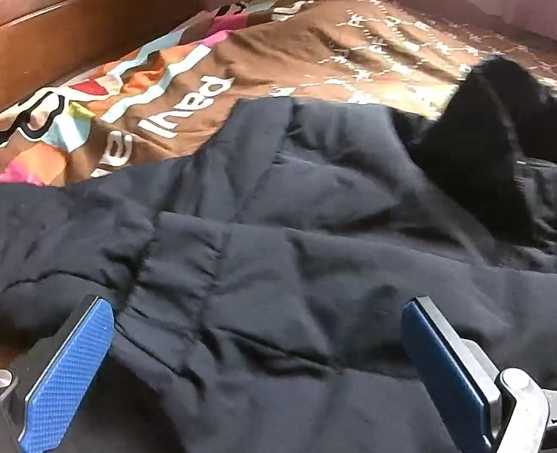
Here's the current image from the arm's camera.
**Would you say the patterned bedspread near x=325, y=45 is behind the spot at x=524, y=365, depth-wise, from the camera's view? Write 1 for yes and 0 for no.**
1

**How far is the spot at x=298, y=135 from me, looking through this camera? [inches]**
roughly 10.8 in

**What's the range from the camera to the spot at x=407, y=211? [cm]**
roughly 23.8 cm

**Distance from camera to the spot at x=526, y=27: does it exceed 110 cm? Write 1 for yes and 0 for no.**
0

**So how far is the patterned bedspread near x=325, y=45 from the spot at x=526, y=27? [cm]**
roughly 52.7 cm

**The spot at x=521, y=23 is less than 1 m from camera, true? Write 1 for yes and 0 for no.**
1

